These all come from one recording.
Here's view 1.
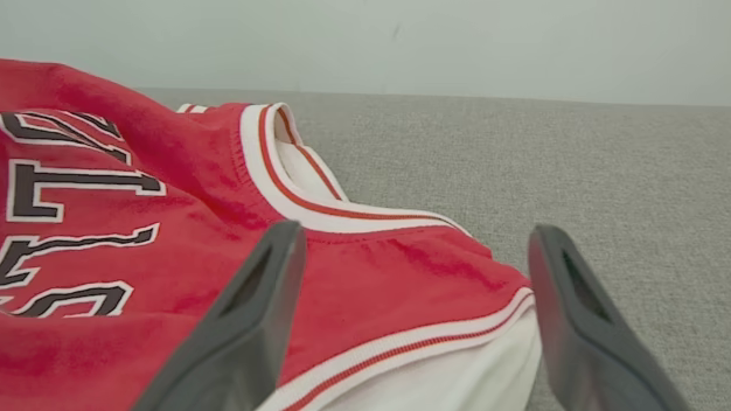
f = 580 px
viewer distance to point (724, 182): 29.7 centimeters
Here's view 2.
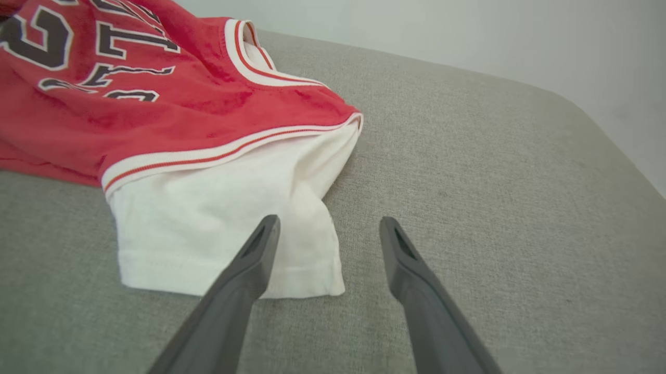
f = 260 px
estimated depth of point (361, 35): 52.3 centimeters
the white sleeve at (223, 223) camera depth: 12.7 centimeters
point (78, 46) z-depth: 17.3 centimeters
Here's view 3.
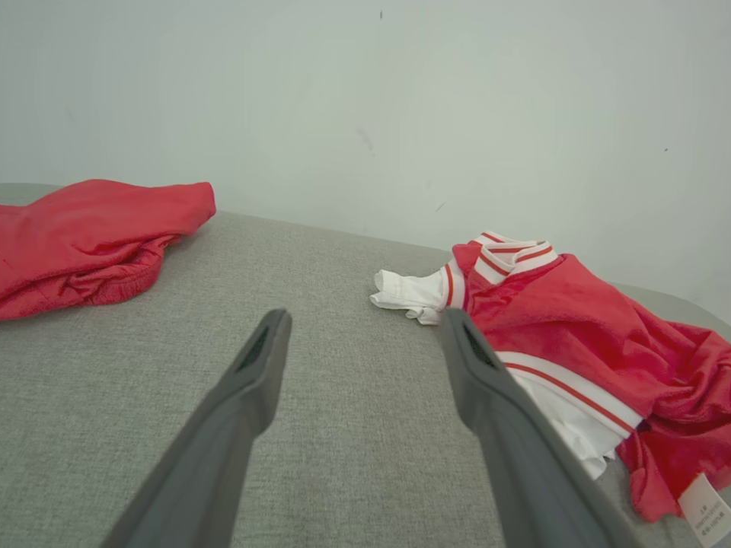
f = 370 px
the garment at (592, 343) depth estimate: 23.3 centimeters
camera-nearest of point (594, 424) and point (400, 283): point (594, 424)
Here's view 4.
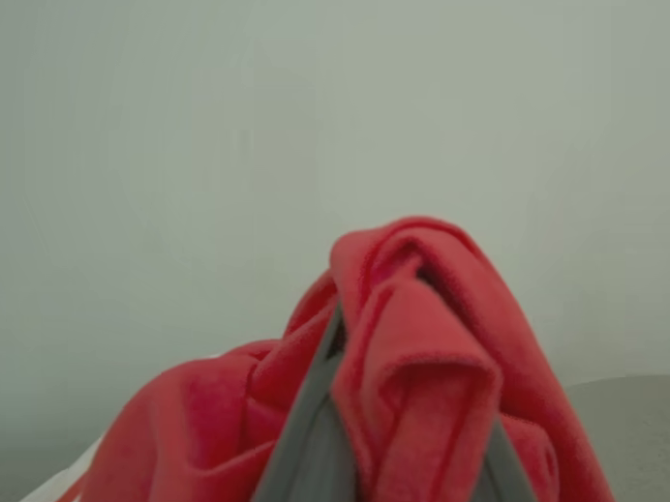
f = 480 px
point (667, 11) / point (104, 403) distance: 82.2 centimeters
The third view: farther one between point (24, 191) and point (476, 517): point (24, 191)
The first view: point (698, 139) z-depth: 34.3 centimeters
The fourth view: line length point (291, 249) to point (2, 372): 33.0 centimeters
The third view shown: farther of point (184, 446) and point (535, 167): point (535, 167)
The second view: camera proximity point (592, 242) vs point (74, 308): point (74, 308)
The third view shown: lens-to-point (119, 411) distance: 17.6 centimeters
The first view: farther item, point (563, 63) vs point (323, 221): point (563, 63)
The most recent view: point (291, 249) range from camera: 55.0 centimeters
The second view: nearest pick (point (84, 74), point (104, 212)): point (104, 212)
